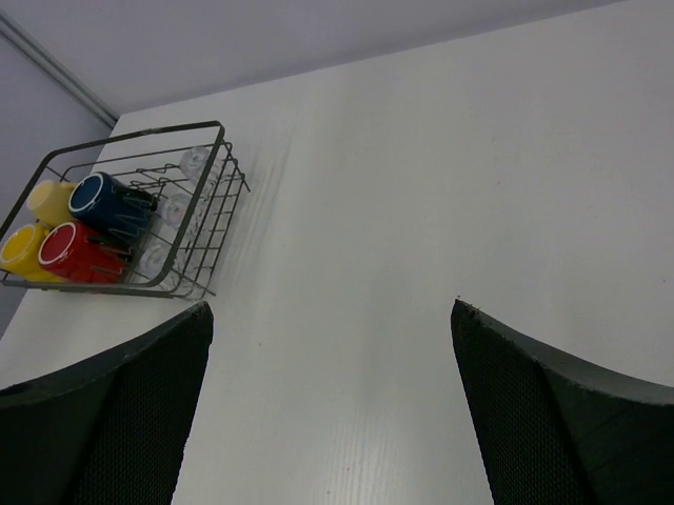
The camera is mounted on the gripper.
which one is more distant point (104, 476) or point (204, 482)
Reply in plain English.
Point (204, 482), I'd say.
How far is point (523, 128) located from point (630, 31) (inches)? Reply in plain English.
They're about 7.2 in apart.
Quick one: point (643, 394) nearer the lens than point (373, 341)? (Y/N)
Y
